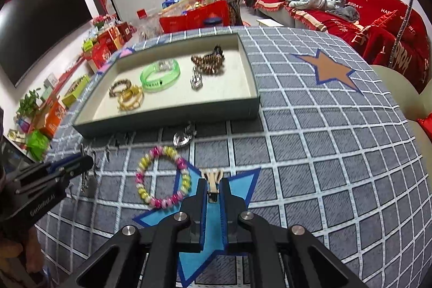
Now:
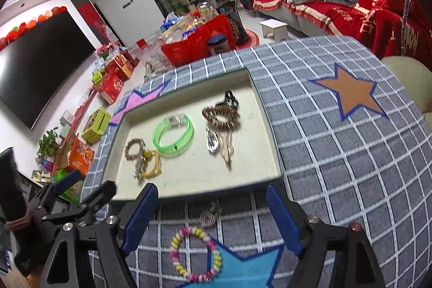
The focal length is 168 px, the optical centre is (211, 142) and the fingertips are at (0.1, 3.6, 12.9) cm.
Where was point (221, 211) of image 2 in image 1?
[195, 133]
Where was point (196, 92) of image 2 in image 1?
[188, 47]
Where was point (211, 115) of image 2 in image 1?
[199, 61]
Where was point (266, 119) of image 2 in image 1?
[248, 67]
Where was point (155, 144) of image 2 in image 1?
[141, 80]
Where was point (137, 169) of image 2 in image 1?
[119, 102]
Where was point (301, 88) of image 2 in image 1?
[283, 58]
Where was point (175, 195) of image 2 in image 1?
[152, 109]
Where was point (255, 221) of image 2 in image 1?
[229, 144]
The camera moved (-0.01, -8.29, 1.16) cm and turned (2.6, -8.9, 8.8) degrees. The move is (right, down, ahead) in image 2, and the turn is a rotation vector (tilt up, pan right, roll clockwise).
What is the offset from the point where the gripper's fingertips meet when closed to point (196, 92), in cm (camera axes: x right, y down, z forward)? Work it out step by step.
In image 1: (188, 47)
Lens distortion: too large to triangulate
Depth: about 31.2 cm
Right of the camera: about -2.8 cm
Down from the camera: about -9.5 cm
From the fingertips = (right, down, depth) - fingertips = (-2.8, -9.5, 31.2) - (0.1, 3.6, 12.9) = (-2.9, -13.1, 18.3) cm
Is that point where the fingertips would close? no
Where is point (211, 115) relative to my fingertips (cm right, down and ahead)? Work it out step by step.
In image 1: (199, 61)
Lens distortion: too large to triangulate
Depth: about 25.7 cm
Right of the camera = (x - centre x) * depth / focal length = (211 - 211) * 25.7 / 168 = 0.0 cm
Down from the camera = (y - centre y) * depth / focal length = (115 - 142) * 25.7 / 168 = -4.1 cm
From the fingertips = (right, down, depth) - fingertips = (0.0, -4.1, 25.7) - (0.1, 3.6, 12.9) = (-0.1, -7.7, 12.8) cm
Is that point where the fingertips would close? no
